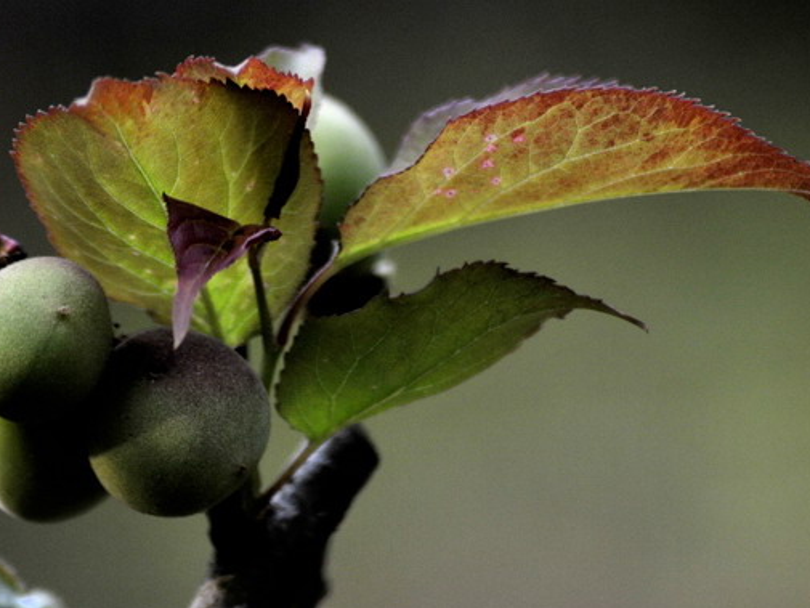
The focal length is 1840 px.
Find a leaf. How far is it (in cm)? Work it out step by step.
Location: (416, 342)
Edge pixels: (278, 397), (595, 300)
Apparent size = sqrt((595 - 278)^2 + (397 - 300)^2) = 332 px
True size ≈ 4.3 cm
Distance = focal length * true size / apparent size = 1840 * 4.3 / 332 = 23.8 cm
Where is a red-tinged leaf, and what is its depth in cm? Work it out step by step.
Location: (185, 162)
Edge pixels: (15, 143), (313, 226)
Apparent size = sqrt((313 - 15)^2 + (226 - 143)^2) = 309 px
True size ≈ 3.9 cm
Distance = focal length * true size / apparent size = 1840 * 3.9 / 309 = 23.2 cm
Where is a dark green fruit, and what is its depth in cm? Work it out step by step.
Location: (177, 424)
Edge pixels: (137, 509), (215, 340)
Apparent size = sqrt((215 - 137)^2 + (509 - 340)^2) = 186 px
True size ≈ 2.3 cm
Distance = focal length * true size / apparent size = 1840 * 2.3 / 186 = 22.8 cm
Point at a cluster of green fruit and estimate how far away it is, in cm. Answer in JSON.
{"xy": [55, 372], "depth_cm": 22.6}
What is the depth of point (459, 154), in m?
0.238
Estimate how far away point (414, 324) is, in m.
0.239
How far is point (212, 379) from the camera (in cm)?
23.3
